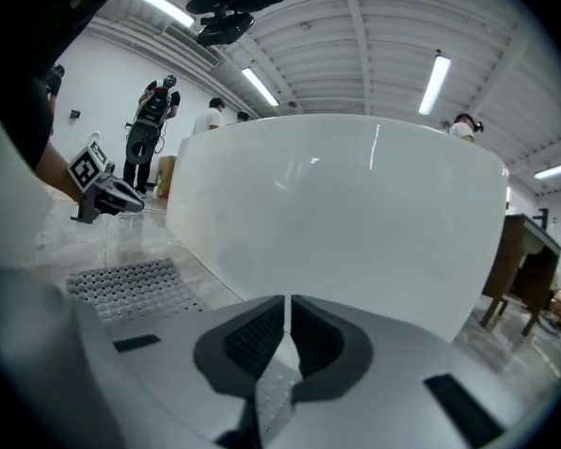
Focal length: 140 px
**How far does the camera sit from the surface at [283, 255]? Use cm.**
32.1 cm

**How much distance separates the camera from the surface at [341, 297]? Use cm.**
25.0 cm

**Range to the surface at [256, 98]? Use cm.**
279.8 cm

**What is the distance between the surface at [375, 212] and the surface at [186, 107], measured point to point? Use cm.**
384.4 cm

